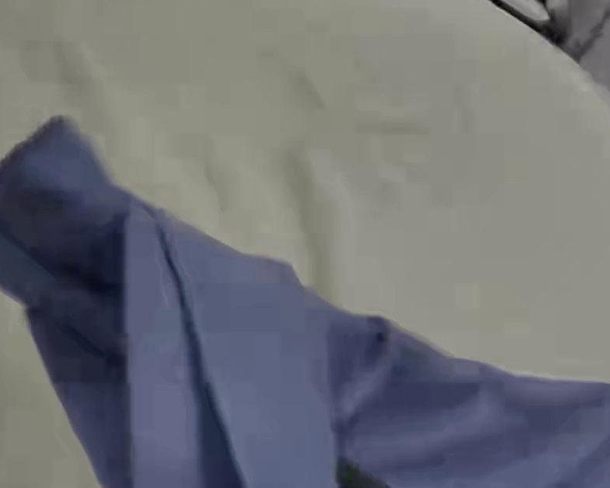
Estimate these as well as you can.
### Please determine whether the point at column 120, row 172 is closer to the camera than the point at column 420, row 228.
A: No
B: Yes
B

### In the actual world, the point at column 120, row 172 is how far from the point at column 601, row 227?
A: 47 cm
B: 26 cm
A

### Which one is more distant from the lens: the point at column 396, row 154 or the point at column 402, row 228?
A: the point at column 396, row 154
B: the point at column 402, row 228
A

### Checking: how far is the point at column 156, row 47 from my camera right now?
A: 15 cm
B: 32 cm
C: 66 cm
B

